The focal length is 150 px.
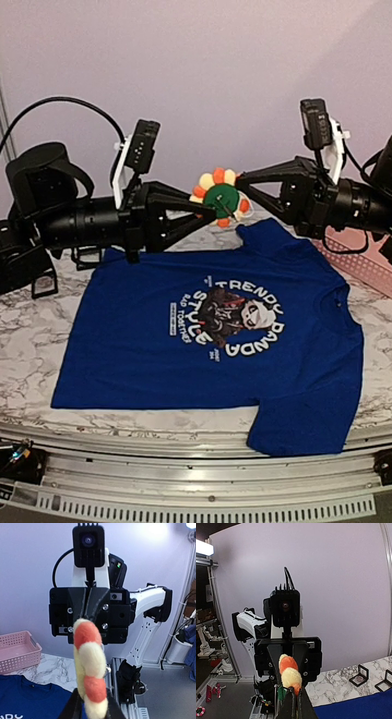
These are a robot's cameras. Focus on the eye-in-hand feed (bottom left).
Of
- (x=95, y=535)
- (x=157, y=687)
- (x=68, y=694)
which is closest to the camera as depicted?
(x=95, y=535)

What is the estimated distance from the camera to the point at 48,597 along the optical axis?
2.287ft

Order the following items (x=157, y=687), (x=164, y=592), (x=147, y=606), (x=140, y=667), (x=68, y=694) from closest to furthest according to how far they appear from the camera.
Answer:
(x=147, y=606) < (x=164, y=592) < (x=68, y=694) < (x=140, y=667) < (x=157, y=687)

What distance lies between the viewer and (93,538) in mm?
144

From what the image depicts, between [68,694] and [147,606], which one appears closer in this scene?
[147,606]

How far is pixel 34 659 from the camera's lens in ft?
2.01

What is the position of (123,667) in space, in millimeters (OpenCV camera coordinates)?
(101, 185, 563)

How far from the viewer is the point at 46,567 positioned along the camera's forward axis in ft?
2.10

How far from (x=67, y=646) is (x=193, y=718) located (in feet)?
2.40

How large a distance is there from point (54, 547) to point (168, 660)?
887 millimetres

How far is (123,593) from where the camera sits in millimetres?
184

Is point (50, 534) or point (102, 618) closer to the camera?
point (102, 618)

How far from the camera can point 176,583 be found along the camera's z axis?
651 mm

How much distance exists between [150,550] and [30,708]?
80.8 centimetres

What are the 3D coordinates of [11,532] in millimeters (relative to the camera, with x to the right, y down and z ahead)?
(-434, -450, 566)

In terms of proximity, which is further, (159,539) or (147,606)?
(159,539)

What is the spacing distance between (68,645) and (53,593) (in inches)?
25.64

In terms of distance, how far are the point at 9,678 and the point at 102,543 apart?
0.60 meters

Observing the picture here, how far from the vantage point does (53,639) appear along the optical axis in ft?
2.57

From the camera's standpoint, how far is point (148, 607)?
1.290ft

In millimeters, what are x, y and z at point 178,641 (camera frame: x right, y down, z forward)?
(453, 117, 751)

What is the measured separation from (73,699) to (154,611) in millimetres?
455

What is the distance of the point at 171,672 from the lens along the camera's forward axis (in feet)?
2.46
